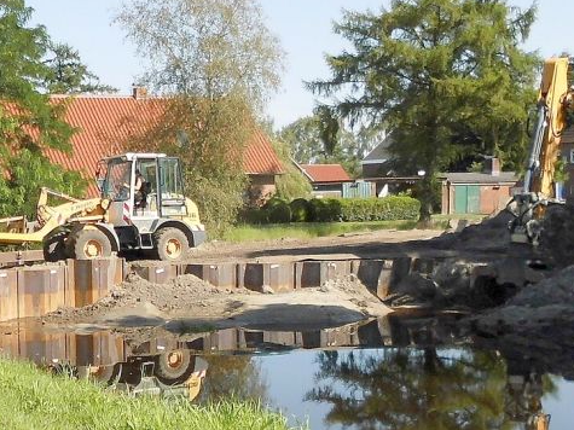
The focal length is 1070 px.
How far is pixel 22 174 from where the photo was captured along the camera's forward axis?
28160 millimetres

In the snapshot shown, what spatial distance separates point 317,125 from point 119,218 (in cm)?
2452

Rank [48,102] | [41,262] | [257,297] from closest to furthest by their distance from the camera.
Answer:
[257,297], [41,262], [48,102]

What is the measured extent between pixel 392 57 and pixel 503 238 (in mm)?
16684

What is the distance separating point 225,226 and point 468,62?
14781mm

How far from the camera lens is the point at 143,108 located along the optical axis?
35.6 m

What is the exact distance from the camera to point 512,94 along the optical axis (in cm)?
4255

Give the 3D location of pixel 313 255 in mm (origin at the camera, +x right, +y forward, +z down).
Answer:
(683, 28203, 1057)

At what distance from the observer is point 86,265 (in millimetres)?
20882

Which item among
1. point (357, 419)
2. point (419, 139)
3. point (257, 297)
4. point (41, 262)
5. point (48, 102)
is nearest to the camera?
point (357, 419)

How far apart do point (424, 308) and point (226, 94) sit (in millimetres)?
14166

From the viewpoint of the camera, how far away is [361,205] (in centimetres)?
4906

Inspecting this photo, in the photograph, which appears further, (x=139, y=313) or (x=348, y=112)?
(x=348, y=112)

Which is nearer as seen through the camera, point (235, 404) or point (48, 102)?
point (235, 404)

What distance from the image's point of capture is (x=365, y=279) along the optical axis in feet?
73.9

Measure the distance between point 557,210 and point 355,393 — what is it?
11106 mm

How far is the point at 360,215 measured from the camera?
48752 millimetres

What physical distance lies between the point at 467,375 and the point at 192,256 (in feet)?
42.2

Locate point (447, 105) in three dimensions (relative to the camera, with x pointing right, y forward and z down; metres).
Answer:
(6.22, 42.27, -4.27)

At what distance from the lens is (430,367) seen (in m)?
15.1

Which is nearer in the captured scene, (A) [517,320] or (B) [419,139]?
(A) [517,320]

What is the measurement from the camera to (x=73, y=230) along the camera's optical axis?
73.7 feet

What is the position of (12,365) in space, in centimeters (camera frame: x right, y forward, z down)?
(-284, 1089, 156)
